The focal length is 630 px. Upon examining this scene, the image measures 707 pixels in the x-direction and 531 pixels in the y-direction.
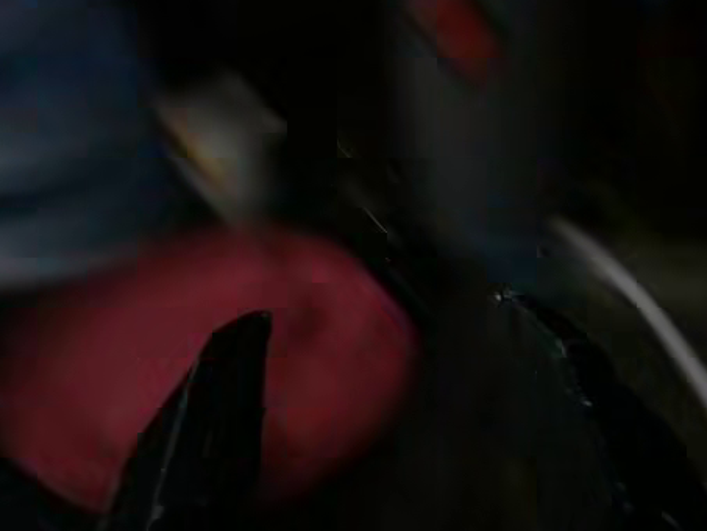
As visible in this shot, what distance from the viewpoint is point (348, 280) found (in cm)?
33.6

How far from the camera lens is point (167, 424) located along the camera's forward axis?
0.078m

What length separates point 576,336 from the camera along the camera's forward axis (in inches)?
3.78

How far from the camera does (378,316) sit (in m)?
0.332

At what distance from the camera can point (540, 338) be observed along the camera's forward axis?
9.9 cm

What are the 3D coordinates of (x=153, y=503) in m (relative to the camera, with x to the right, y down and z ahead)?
(-0.022, 0.026, 0.070)

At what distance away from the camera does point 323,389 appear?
312 mm

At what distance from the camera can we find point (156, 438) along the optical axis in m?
0.076

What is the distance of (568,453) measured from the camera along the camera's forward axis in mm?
84

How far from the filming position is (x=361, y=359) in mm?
322

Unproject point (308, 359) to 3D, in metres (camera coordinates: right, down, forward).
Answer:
(-0.022, 0.046, 0.317)

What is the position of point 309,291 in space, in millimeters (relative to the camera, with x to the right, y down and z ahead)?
(-23, 13, 334)
